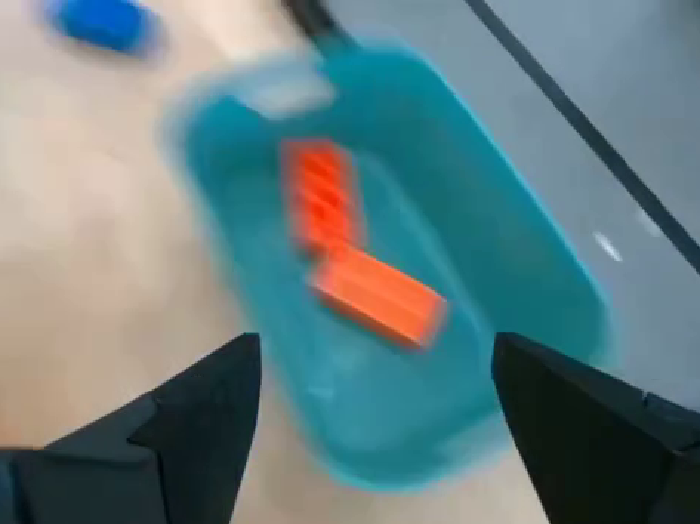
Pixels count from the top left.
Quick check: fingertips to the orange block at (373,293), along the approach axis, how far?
It's 140 millimetres.
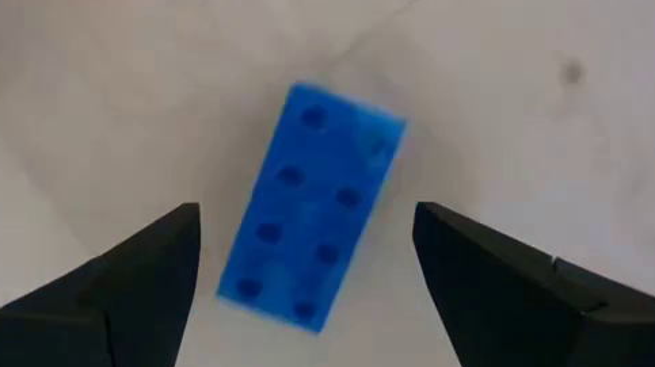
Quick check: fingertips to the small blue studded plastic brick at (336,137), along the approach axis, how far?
It's 12 millimetres.
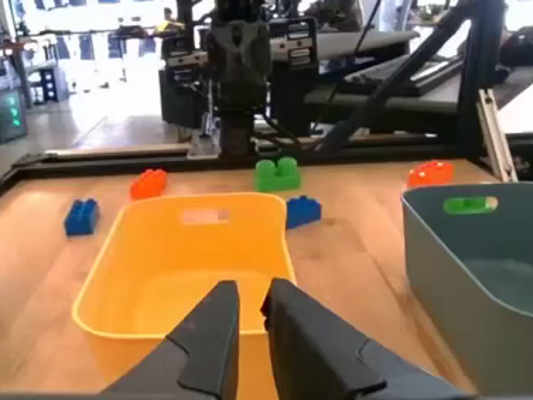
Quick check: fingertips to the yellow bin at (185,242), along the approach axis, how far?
It's 303 millimetres.
